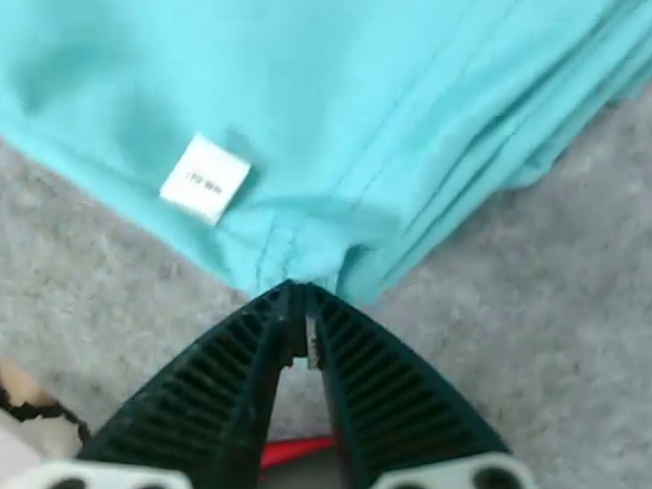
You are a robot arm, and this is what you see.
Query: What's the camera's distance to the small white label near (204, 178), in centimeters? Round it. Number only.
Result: 15
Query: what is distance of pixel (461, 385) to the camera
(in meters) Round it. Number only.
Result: 0.19
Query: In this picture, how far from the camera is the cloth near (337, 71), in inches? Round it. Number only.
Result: 5
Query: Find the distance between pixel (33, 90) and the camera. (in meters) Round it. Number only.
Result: 0.15
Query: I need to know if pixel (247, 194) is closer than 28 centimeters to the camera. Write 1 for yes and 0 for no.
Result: 1
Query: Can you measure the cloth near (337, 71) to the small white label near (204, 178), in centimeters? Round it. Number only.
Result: 5
